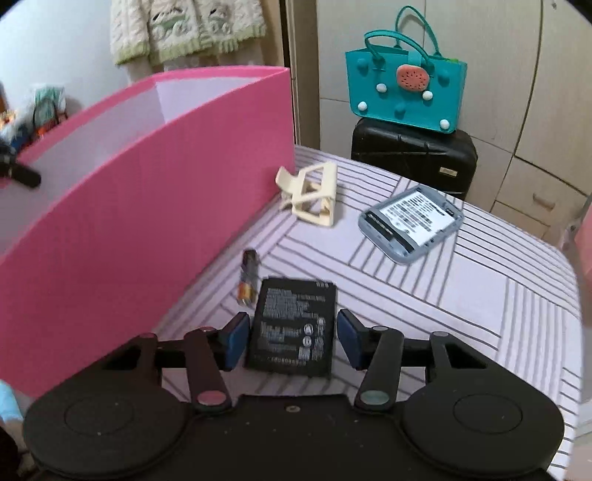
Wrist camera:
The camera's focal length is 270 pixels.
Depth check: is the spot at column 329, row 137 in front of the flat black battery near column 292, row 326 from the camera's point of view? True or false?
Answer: false
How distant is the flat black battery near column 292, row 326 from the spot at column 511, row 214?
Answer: 103.1 cm
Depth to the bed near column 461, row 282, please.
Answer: 18.3 cm
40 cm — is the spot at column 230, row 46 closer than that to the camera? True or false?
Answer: false
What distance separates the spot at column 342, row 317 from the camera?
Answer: 12.2 cm
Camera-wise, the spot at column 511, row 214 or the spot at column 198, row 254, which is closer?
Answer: the spot at column 198, row 254
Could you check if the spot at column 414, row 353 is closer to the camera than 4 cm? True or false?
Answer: false
